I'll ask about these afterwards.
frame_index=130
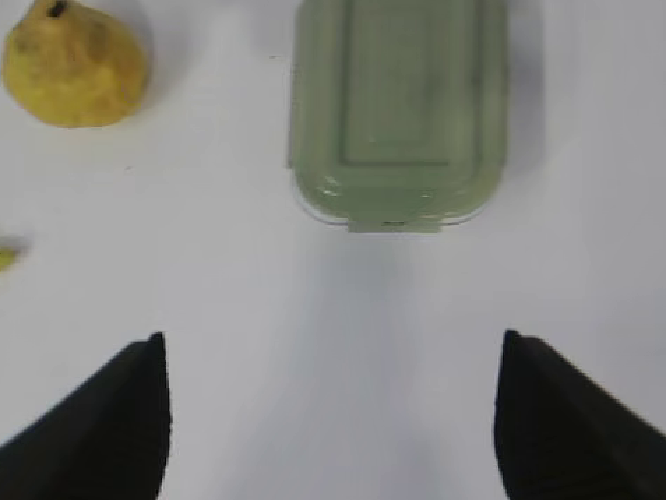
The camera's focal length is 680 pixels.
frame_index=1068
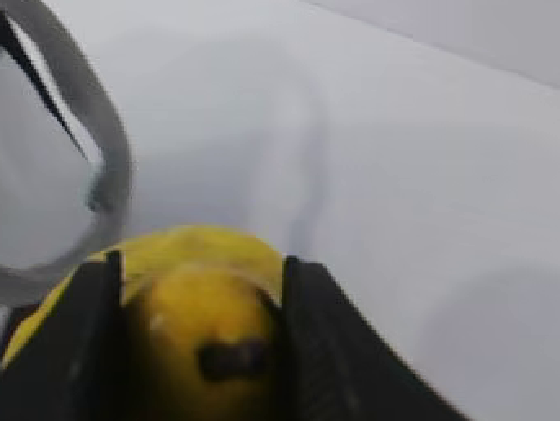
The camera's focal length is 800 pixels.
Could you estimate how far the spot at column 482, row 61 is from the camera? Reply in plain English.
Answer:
The spot at column 482, row 61 is at a depth of 50.6 cm.
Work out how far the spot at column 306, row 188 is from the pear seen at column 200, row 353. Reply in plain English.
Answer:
Measured point to point, the spot at column 306, row 188 and the pear seen at column 200, row 353 are 35.3 cm apart.
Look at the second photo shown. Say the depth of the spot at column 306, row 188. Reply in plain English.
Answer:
The camera is separated from the spot at column 306, row 188 by 45.9 cm.
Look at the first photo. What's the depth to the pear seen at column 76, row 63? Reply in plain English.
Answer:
The depth of the pear seen at column 76, row 63 is 34.5 cm.
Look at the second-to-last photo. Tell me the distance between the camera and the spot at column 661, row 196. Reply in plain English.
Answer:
The spot at column 661, row 196 is at a depth of 37.1 cm.
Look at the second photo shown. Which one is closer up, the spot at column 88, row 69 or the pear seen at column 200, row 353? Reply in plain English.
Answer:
Of the spot at column 88, row 69 and the pear seen at column 200, row 353, the one in front from the camera's view is the pear seen at column 200, row 353.
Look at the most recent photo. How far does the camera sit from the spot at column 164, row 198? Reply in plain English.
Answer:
Seen from the camera, the spot at column 164, row 198 lies at a depth of 47.0 cm.
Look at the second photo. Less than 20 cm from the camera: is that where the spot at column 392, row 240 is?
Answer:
no
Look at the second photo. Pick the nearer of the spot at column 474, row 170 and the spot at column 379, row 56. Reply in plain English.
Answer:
Of the spot at column 474, row 170 and the spot at column 379, row 56, the camera is closer to the spot at column 474, row 170.
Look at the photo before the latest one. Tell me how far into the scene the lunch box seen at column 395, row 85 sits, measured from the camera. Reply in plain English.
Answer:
The camera is separated from the lunch box seen at column 395, row 85 by 33.3 cm.
